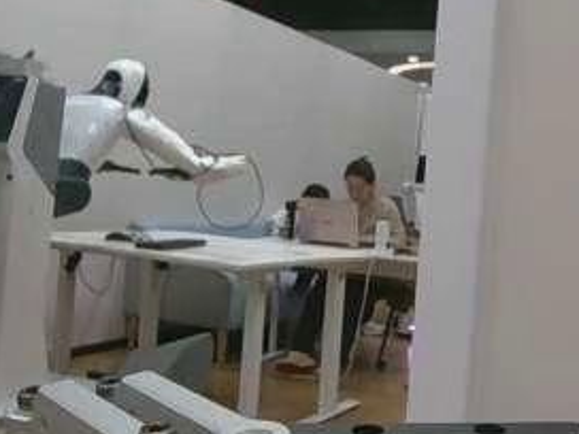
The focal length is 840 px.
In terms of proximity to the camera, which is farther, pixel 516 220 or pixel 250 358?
pixel 250 358

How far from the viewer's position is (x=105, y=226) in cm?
412.3

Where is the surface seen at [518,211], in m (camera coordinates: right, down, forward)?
(0.189, -0.005, 0.684)

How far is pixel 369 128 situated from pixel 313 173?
76.1 cm

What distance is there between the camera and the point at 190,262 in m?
3.057

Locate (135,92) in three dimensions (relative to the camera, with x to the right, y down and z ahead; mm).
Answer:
(-534, -437, 2954)

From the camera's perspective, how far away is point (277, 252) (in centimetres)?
347.6

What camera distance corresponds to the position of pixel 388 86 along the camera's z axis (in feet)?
20.628

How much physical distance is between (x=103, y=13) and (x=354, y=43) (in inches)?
104.78

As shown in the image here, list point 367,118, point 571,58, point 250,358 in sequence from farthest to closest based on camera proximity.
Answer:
point 367,118, point 250,358, point 571,58

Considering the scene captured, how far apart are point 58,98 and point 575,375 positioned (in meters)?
2.141

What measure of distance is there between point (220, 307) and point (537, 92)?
3.737m

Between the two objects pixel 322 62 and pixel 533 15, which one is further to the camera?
pixel 322 62

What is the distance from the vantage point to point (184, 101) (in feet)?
15.109

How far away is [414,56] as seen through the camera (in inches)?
244.54

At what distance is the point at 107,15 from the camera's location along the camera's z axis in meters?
4.192

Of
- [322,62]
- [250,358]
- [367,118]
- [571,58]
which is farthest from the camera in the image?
[367,118]

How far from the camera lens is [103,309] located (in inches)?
165.55

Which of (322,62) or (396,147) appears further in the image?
(396,147)

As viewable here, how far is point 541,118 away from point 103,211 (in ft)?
11.832

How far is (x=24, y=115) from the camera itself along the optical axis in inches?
95.81

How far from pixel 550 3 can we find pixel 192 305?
3.853 meters

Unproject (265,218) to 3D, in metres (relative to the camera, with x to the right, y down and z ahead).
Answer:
(-0.140, -0.001, 4.945)
